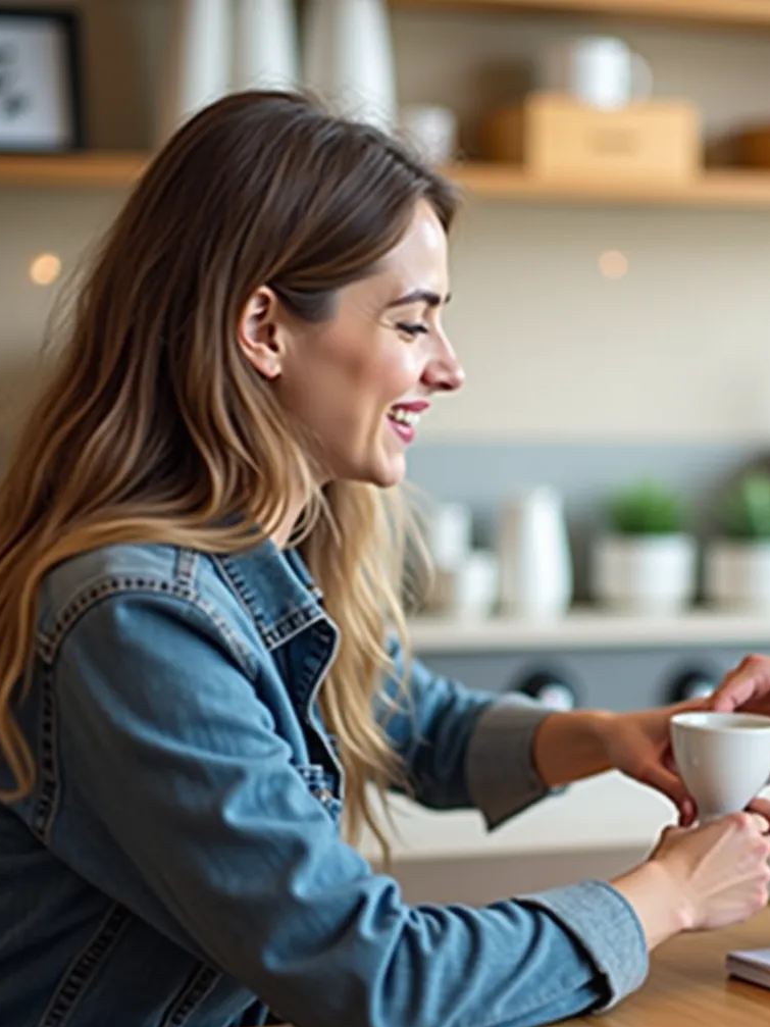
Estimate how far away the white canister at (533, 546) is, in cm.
355.7
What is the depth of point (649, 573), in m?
3.676
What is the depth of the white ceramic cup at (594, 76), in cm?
357.6
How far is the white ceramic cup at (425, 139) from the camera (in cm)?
350.8
